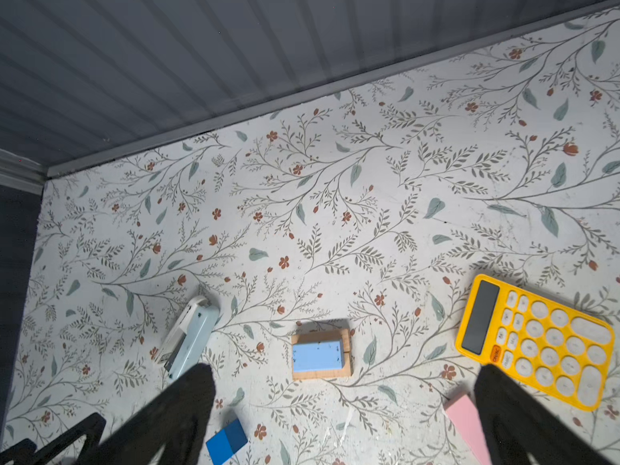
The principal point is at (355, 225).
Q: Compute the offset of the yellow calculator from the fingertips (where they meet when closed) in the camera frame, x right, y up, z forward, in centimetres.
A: (21.5, -6.7, 18.7)
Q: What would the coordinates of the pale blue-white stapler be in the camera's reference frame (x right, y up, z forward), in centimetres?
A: (-21.3, -14.5, 36.2)
